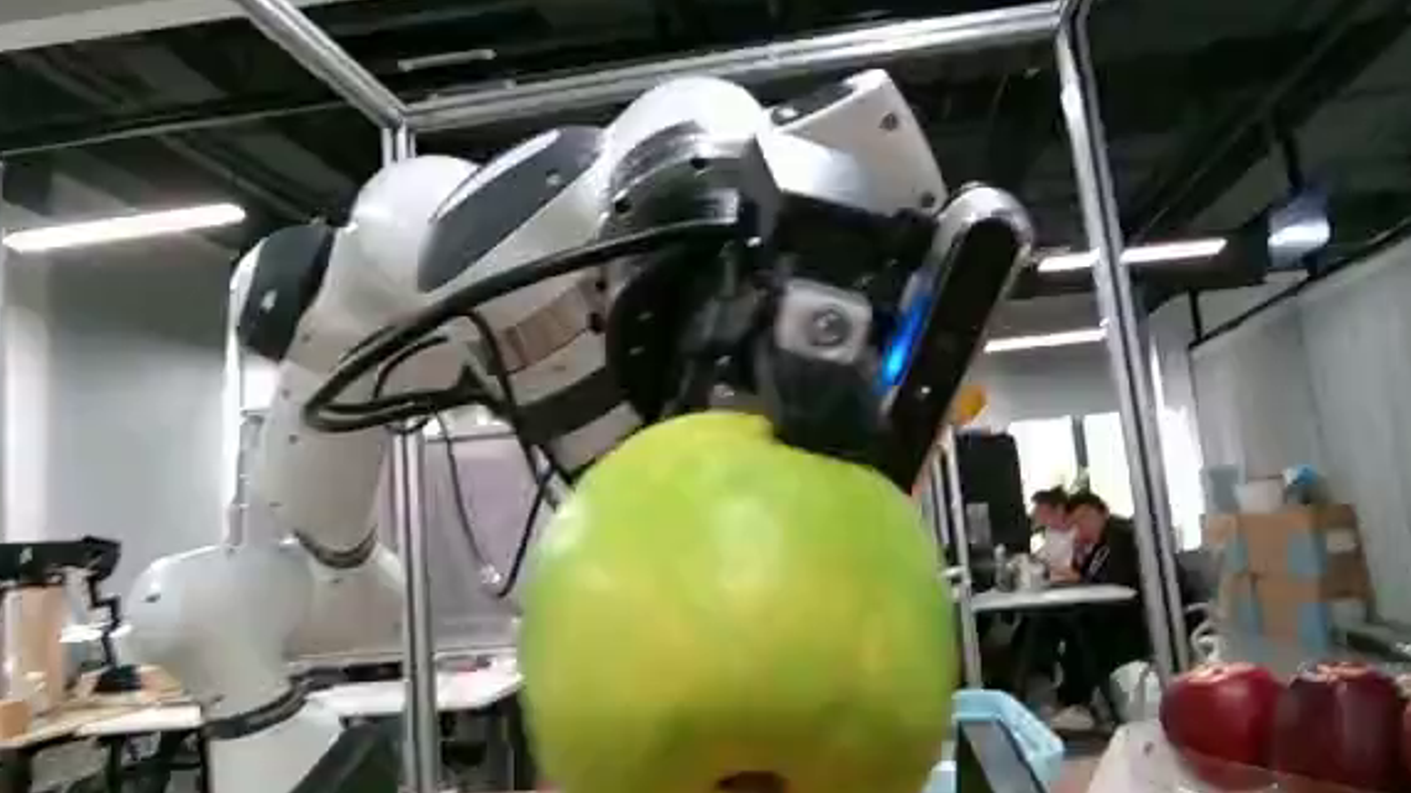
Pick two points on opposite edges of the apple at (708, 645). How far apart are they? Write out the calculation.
Real size ~ 7.6 cm
Edge pixels: (532, 563), (937, 752)
Size in the image = sqrt((937 - 532)**2 + (752 - 563)**2) = 447 px
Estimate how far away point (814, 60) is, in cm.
152.8
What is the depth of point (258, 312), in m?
0.584
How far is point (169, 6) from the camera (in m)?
2.742
